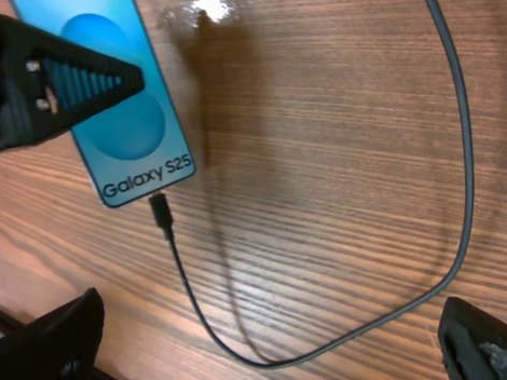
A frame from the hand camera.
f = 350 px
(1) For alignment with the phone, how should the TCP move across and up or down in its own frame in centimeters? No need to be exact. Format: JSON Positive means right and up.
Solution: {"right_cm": -9, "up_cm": 0}
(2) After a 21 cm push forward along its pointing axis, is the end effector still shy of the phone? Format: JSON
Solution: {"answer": false}
